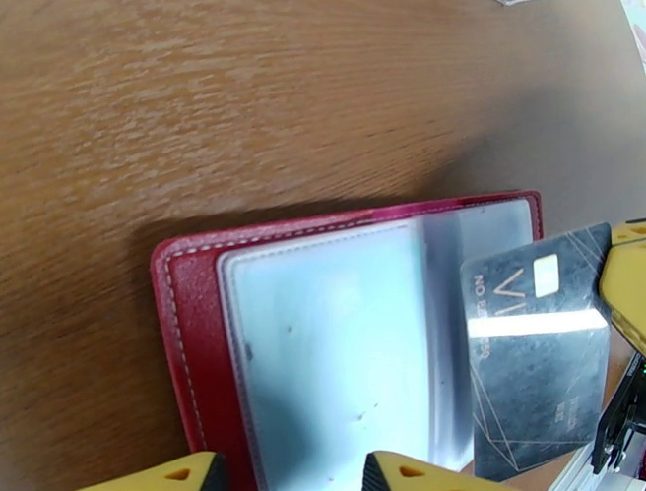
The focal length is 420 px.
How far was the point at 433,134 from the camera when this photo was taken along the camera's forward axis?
131 mm

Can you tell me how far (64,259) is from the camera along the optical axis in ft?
0.250

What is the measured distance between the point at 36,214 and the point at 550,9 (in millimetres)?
273

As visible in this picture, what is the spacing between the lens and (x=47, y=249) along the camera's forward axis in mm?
74

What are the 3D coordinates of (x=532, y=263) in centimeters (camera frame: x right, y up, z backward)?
(6.0, -0.5, -10.8)

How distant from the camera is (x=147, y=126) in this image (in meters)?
0.085

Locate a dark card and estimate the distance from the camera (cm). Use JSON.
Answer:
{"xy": [536, 351], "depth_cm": 11.0}

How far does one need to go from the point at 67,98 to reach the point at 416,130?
0.100 meters

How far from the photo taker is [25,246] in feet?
0.233

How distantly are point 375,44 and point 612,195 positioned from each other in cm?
21.7

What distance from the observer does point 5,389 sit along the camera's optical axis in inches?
2.66

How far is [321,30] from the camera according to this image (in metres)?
0.108

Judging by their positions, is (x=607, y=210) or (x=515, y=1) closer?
(x=515, y=1)

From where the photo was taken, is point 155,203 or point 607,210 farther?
point 607,210

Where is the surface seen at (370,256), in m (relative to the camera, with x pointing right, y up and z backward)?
(0.012, -0.003, -0.107)

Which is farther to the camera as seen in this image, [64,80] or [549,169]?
[549,169]

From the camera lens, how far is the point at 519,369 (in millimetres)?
110

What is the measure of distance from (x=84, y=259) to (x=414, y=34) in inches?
4.79
